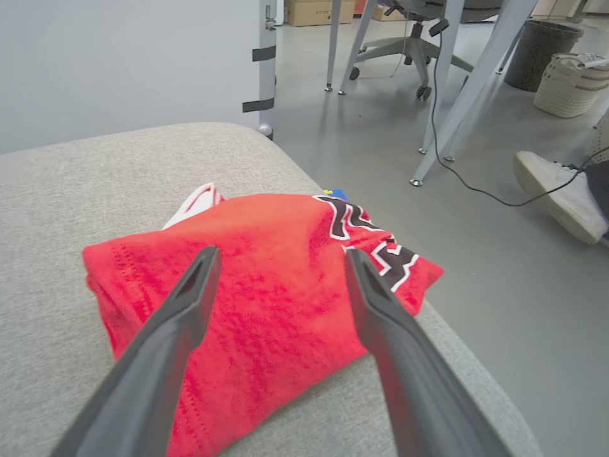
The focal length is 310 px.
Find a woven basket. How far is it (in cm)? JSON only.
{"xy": [572, 90], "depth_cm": 148.8}
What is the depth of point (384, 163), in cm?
119.6
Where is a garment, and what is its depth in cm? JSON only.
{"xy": [259, 298], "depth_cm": 16.8}
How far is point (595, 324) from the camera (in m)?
0.684
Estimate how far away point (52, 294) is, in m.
0.203
